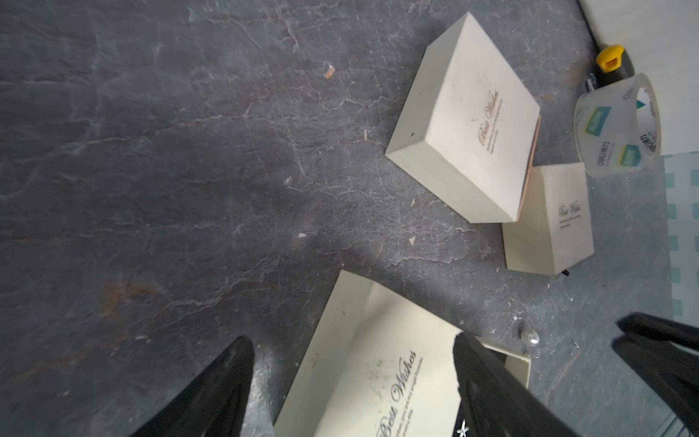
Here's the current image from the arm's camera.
**Question:** For alignment with the tiny pearly bead at <530, 337>, is a left correction of the hand required?
**Answer:** No.

**Question:** gripper pushed 40 mm where it points... still short of the tiny pearly bead at <530, 337>?
**Answer:** Yes.

